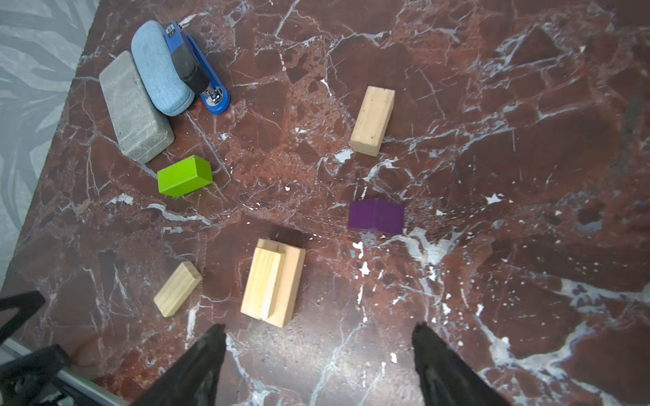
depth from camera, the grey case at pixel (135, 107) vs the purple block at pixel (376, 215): farther
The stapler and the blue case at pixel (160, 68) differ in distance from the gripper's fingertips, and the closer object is the stapler.
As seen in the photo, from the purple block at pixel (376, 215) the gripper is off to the left.
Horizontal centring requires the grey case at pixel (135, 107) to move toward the right.
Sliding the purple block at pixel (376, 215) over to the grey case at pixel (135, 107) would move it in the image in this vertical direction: up.
